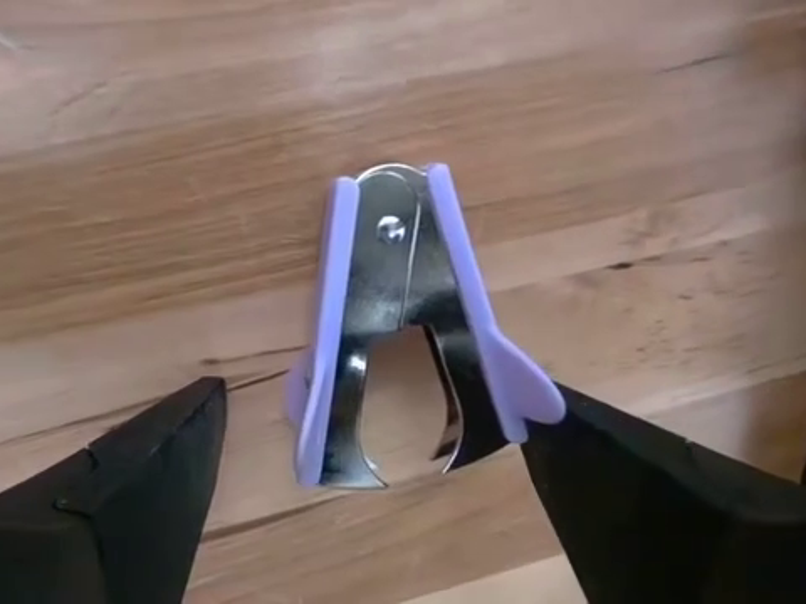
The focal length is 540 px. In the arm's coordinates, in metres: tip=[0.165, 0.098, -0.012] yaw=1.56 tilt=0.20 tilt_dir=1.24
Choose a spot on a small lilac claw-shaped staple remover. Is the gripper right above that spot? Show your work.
Small lilac claw-shaped staple remover: at (400, 270)
Spot straight below the gripper: (379, 396)
Error right in the picture ≈ 0.003 m
Error up in the picture ≈ 0.027 m
Picture right, in the arm's axes = (cos(yaw), sin(yaw)) = (cos(1.56), sin(1.56)) = (0.011, 1.000)
Picture up, in the arm's axes = (-sin(yaw), cos(yaw)) = (-1.000, 0.011)
Move = error right × picture right + error up × picture up = 0.003 × (0.011, 1.000) + 0.027 × (-1.000, 0.011) = (-0.027, 0.003) m
Goal = tip + move = (0.165, 0.098) + (-0.027, 0.003) = (0.138, 0.101) m
Distance to move = √((-0.027)² + 0.003²) = 0.027 m
Lined up (within 0.02 m)? 0.027 ≥ 0.02, so no
